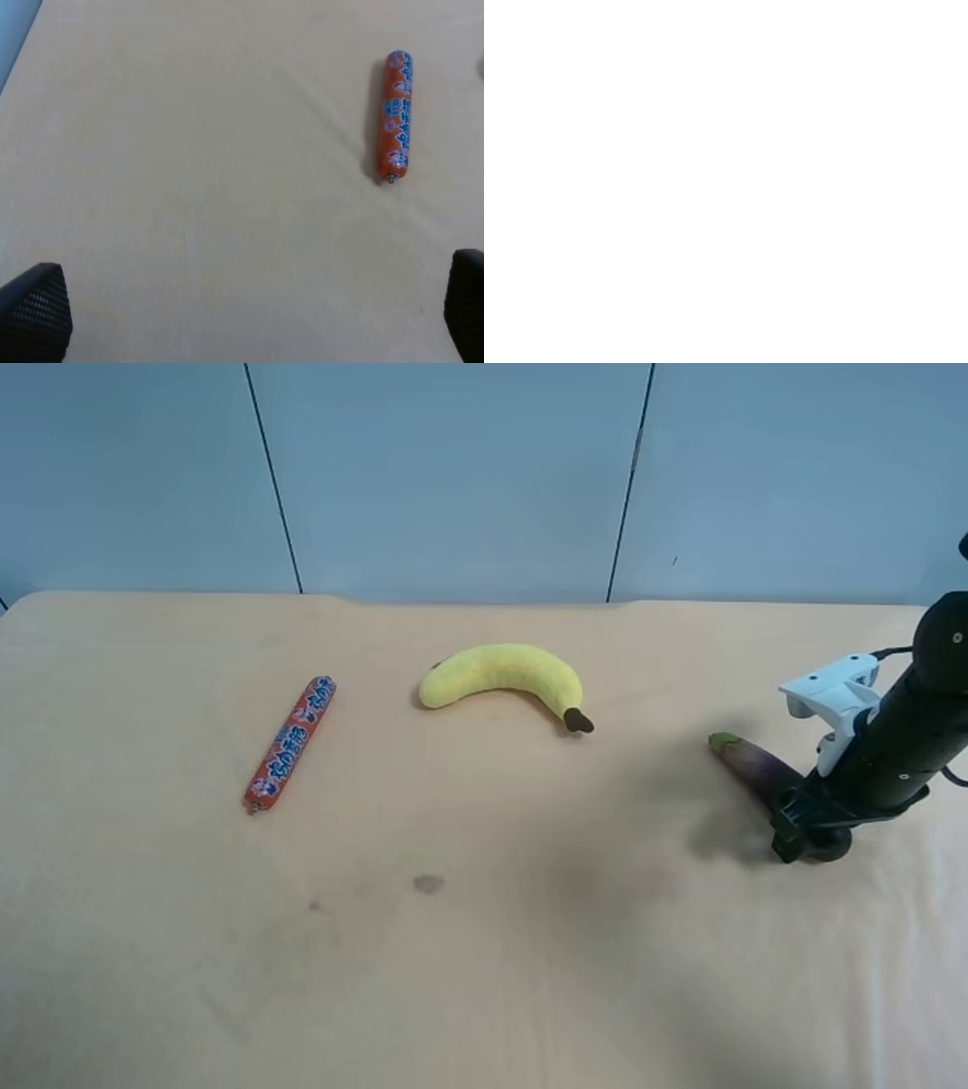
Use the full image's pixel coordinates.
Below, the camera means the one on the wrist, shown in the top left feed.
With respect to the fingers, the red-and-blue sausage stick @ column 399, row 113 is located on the right.
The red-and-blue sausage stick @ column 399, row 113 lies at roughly 43.6 centimetres from the camera.
